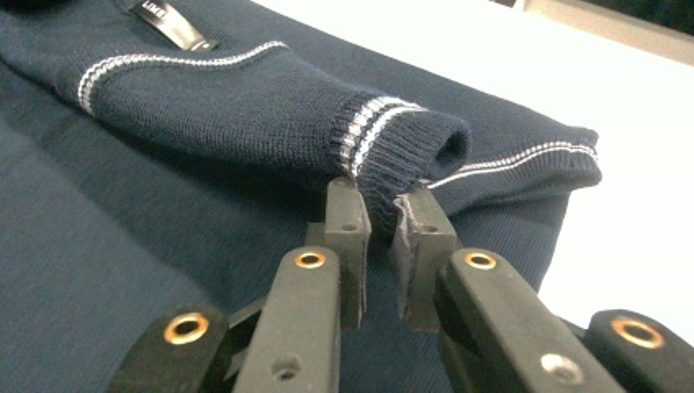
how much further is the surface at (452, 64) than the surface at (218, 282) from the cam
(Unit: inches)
Roughly 5.3 in

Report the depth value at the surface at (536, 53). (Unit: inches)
Roughly 12.2 in

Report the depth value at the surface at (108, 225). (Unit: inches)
Roughly 6.6 in

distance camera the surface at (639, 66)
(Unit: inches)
Roughly 12.4 in

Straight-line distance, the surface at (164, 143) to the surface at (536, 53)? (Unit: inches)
Roughly 12.1 in

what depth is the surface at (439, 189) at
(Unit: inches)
Roughly 5.9 in

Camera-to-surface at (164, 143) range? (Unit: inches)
Roughly 6.7 in

